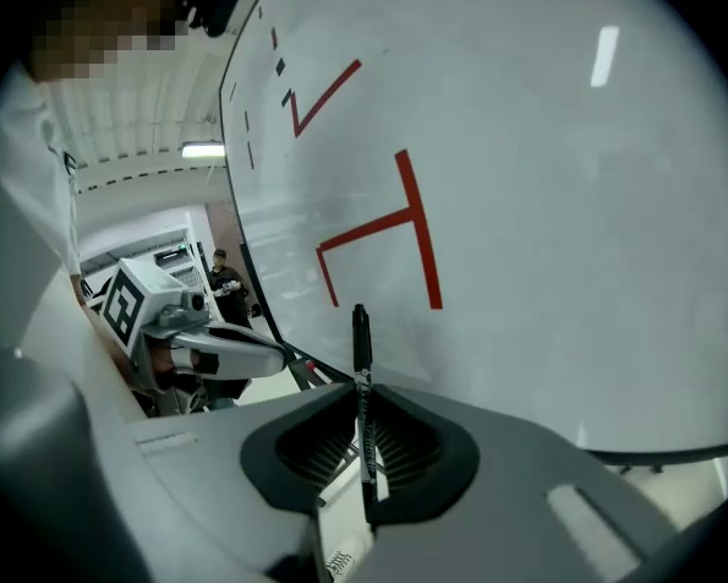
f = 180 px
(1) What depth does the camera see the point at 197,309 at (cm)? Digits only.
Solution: 16.5
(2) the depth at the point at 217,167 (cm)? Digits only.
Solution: 209.5
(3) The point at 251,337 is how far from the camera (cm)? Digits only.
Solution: 18.0
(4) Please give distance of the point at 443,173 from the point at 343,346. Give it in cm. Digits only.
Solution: 25.1
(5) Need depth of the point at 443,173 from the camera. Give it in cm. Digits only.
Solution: 10.3
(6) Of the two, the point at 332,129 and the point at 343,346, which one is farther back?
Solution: point at 343,346
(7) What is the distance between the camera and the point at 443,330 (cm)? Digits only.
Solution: 14.7
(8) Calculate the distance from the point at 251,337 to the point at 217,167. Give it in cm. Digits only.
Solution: 350.8
